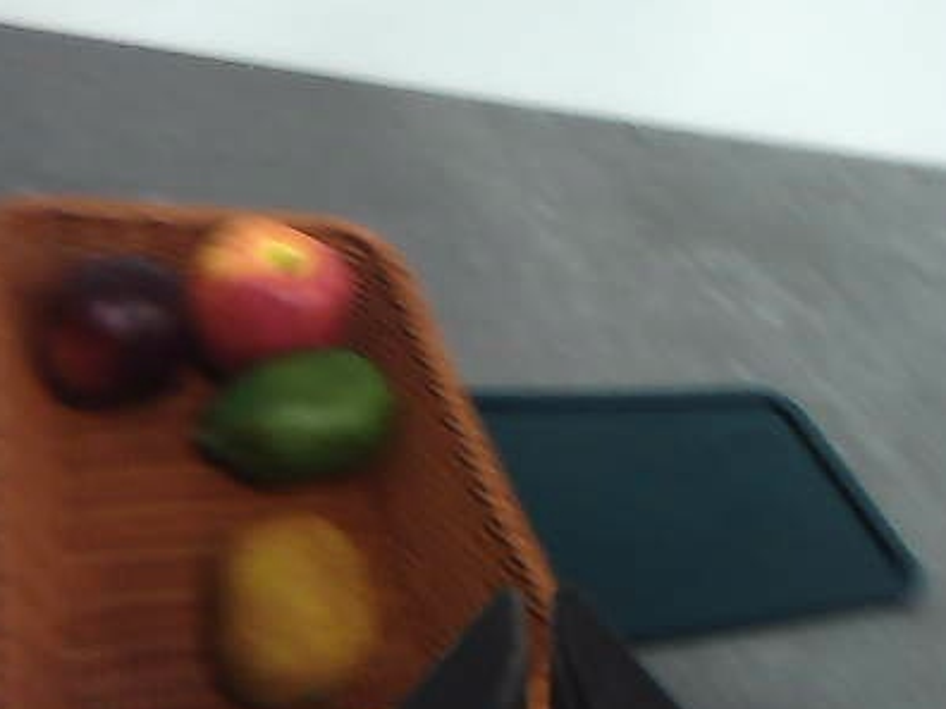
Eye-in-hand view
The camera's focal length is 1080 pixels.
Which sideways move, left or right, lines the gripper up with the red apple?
left
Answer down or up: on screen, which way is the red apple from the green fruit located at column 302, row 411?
up
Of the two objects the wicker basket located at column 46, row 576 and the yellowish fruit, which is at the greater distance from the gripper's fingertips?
the wicker basket
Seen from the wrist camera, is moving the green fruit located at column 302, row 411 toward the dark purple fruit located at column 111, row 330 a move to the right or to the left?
left
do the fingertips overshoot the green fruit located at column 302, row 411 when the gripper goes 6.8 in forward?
no
